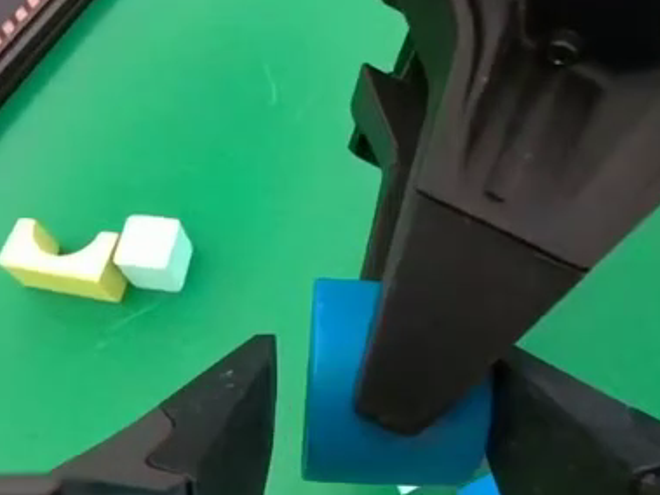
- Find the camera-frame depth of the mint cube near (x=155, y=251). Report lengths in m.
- 0.288 m.
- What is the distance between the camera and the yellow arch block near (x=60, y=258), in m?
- 0.289 m.
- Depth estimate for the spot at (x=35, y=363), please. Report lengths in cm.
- 29.4 cm.
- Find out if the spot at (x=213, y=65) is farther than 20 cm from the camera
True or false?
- True.
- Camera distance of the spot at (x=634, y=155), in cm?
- 7.8 cm.
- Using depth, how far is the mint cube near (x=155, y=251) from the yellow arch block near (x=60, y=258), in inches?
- 2.0 in.
